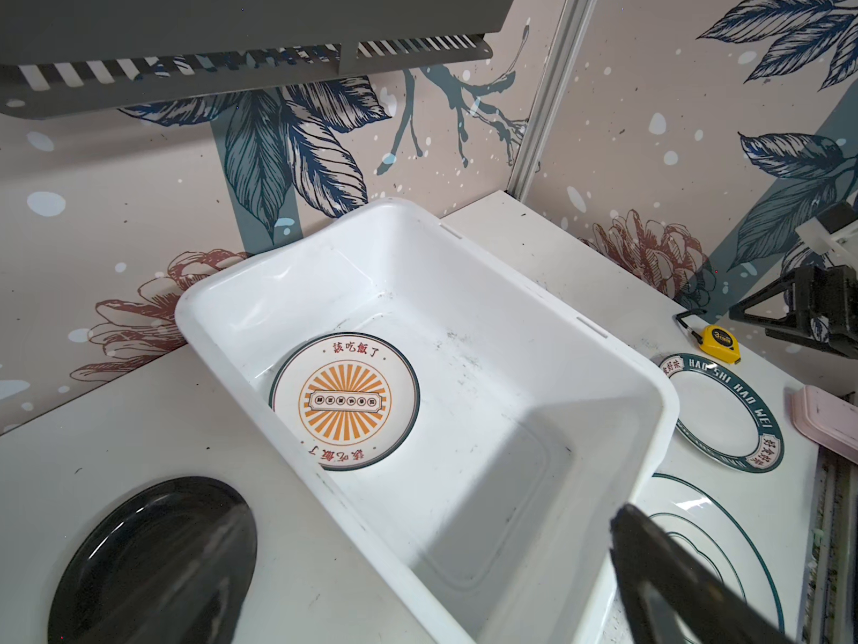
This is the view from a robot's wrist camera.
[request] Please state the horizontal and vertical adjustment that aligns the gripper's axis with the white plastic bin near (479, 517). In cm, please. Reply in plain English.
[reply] You'd move 5.5 cm to the right and 27.7 cm down.
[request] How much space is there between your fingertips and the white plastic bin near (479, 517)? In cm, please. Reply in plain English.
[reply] I'd put it at 34.6 cm.
